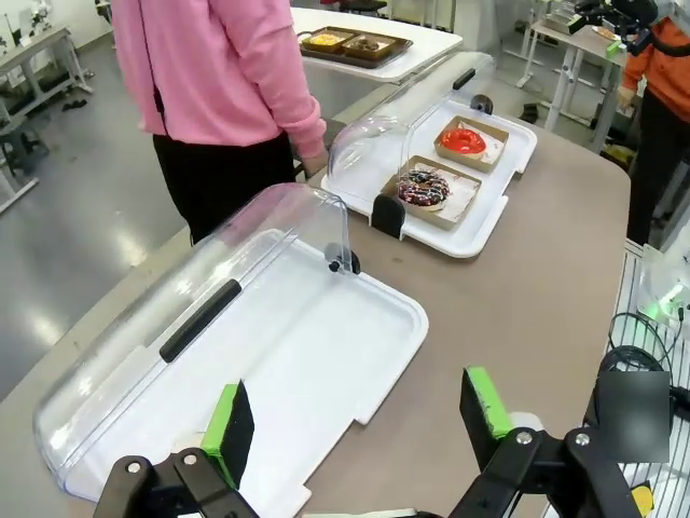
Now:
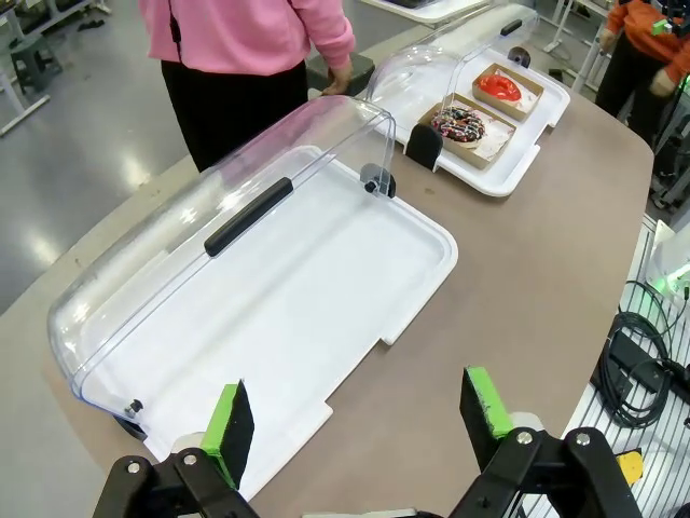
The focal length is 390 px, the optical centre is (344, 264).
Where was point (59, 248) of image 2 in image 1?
[61, 329]
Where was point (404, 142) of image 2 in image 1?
[368, 214]
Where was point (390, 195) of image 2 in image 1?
[356, 272]
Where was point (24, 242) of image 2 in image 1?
[24, 323]
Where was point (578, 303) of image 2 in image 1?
[560, 353]
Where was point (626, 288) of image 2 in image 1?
[618, 322]
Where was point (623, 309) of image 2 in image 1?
[616, 344]
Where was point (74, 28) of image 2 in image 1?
[59, 109]
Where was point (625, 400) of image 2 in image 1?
[626, 435]
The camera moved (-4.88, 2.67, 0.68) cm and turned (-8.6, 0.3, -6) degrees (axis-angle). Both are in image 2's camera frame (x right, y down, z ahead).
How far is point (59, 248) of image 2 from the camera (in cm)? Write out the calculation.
Match in image 1: (61, 329)
Lens distortion: too large to triangulate
Depth ~ 156.0 cm
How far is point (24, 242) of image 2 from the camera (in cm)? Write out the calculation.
Match in image 1: (24, 323)
Lens distortion: too large to triangulate
Depth ~ 156.4 cm
